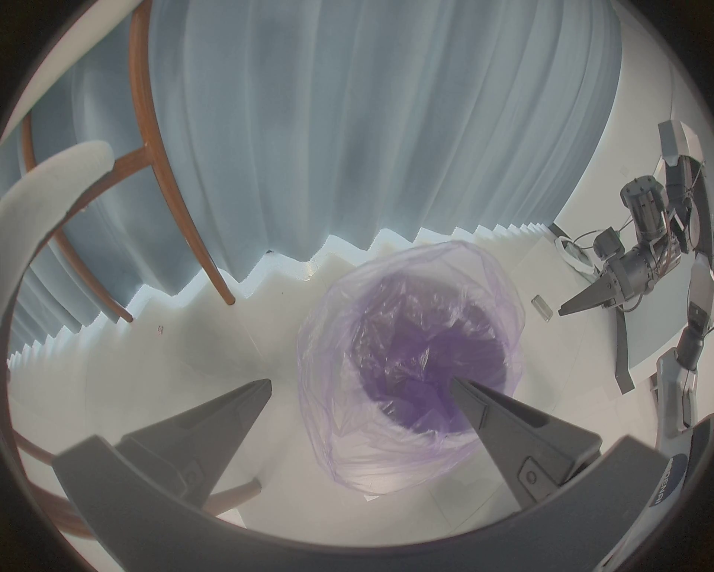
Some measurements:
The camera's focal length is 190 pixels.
Query: Tell me the distance between the camera and the spot at pixel (231,337). In inches, please. Reply in plain English.
Result: Looking through the camera, the spot at pixel (231,337) is about 15.8 in away.
Query: am i right that the spot at pixel (391,133) is further from camera than the spot at pixel (322,124)
Answer yes or no.
Result: Yes
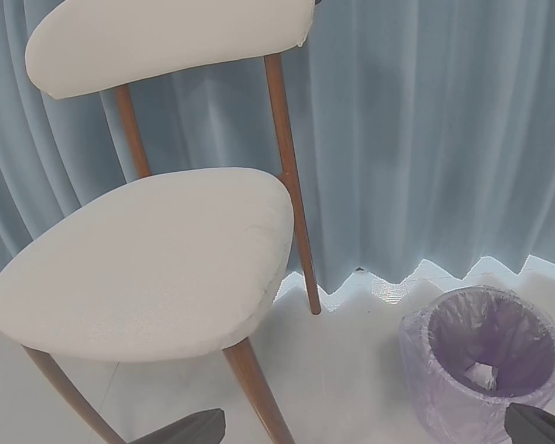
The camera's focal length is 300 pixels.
Query: Tell me the distance between the camera and the spot at pixel (469,237). In inches, please. Reply in plain English.
Result: Looking through the camera, the spot at pixel (469,237) is about 27.8 in away.
Query: am i right that the spot at pixel (200,174) is further from camera than the spot at pixel (200,325)
Answer yes or no.
Result: Yes
